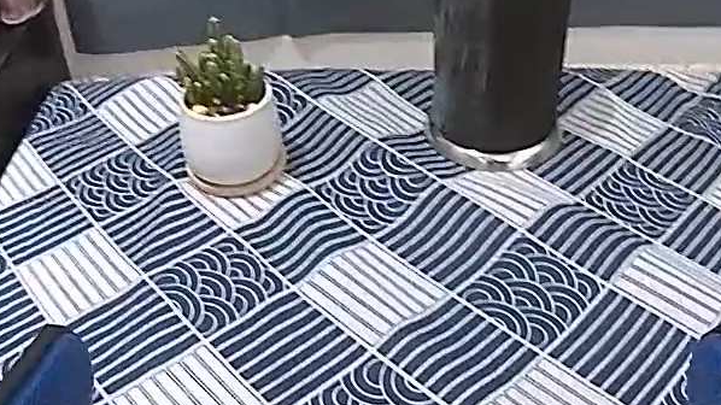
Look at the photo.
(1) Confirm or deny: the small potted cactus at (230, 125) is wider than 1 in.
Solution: yes
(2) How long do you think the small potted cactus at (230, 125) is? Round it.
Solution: approx. 14 cm
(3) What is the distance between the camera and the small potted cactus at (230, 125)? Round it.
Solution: approx. 53 cm
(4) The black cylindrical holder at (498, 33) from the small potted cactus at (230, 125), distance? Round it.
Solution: approx. 21 cm
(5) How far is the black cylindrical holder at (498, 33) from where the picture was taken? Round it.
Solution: approx. 54 cm
